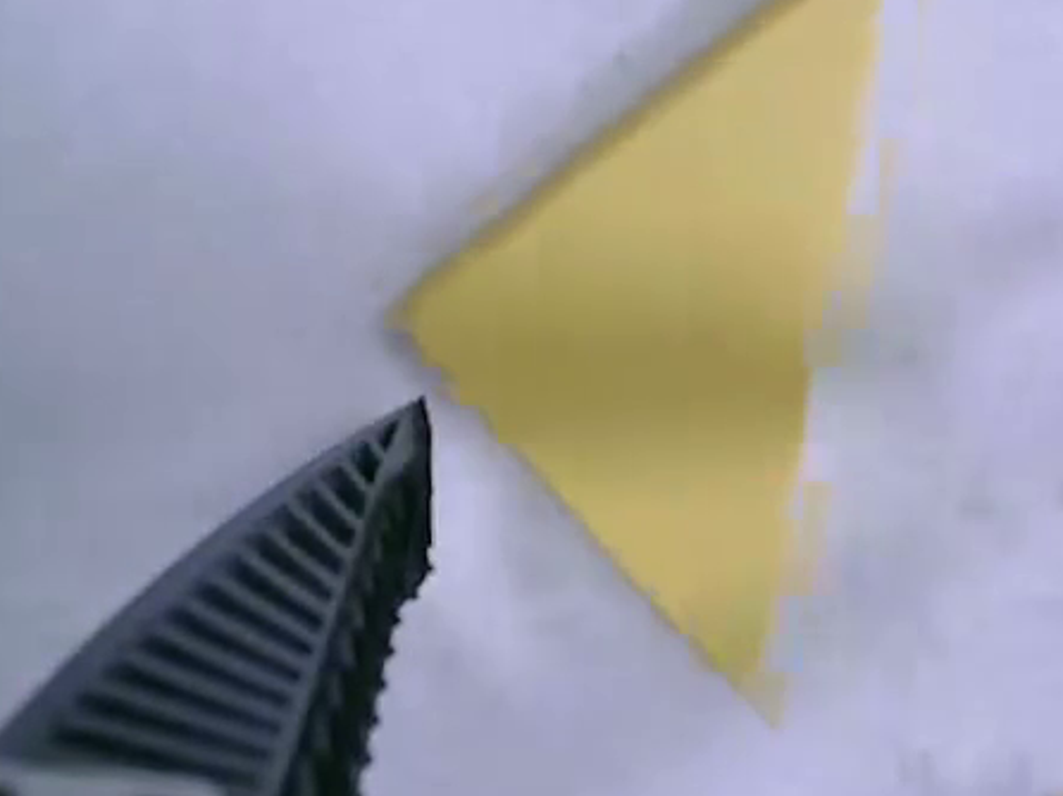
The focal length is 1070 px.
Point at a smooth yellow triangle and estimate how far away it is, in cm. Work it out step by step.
Position in the image: (623, 325)
Endpoints: (468, 249), (818, 311)
Span in the image = sqrt((818 - 468)^2 + (311 - 249)^2) = 355 px
Physical span ≈ 4.4 cm
Distance = focal length * physical span / span in the image = 1070 * 4.4 / 355 = 13.3 cm
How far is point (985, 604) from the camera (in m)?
0.145
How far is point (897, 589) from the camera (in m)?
0.146
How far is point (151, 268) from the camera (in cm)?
13.7
